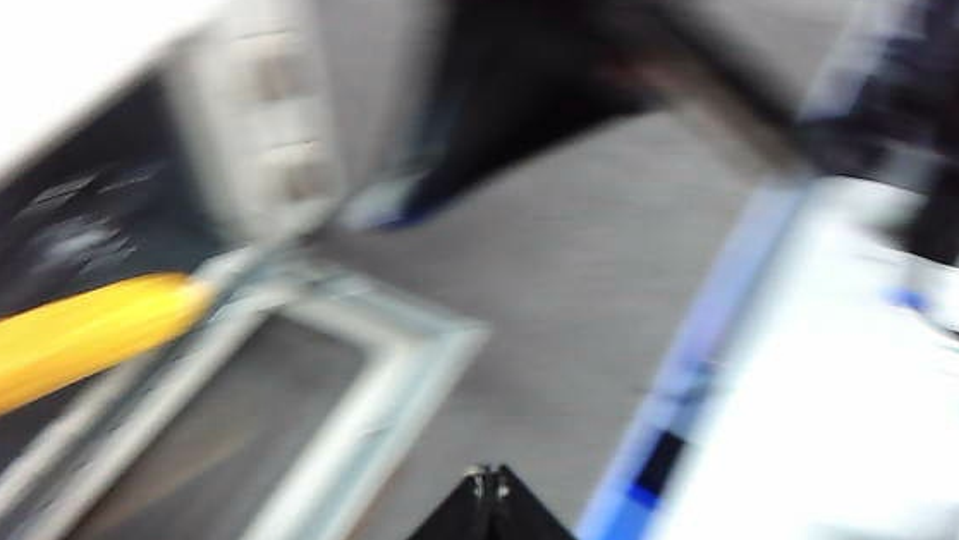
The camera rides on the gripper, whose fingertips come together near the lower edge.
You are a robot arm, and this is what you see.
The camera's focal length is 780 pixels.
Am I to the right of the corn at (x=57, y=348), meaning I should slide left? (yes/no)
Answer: Yes.
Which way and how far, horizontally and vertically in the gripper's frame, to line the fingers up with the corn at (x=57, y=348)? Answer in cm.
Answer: 21.6 cm left / 7.2 cm down.
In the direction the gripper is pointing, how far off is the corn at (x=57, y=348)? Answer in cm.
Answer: 25.7 cm.
